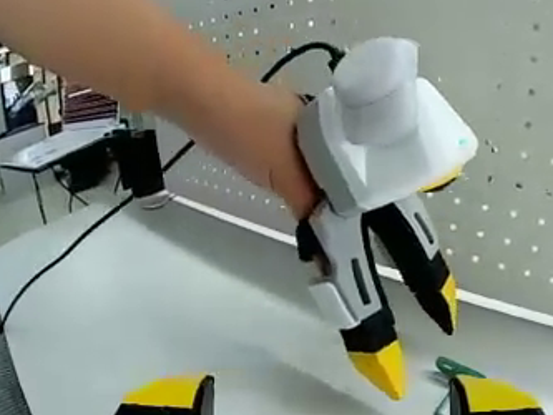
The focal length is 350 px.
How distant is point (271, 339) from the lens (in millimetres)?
290

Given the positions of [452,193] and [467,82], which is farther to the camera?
[452,193]

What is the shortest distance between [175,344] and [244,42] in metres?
0.330

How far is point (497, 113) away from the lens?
22.8cm

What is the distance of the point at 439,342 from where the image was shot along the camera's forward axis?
0.847 feet

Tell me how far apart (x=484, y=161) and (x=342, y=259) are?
0.164 m

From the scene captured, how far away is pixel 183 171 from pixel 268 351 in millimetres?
367

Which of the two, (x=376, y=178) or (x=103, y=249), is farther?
(x=103, y=249)

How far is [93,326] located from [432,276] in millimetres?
325

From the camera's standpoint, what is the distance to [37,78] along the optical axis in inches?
155.33

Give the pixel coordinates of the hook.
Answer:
[457, 369]

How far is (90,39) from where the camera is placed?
155 mm

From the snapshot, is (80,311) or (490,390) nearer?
(490,390)

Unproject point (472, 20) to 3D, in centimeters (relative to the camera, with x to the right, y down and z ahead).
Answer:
(14.6, -14.8, 21.3)

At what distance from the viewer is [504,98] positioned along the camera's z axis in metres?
0.220

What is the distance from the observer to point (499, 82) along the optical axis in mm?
218

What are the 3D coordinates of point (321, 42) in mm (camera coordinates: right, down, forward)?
(39, -159, 310)

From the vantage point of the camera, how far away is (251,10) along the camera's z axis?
1.169ft
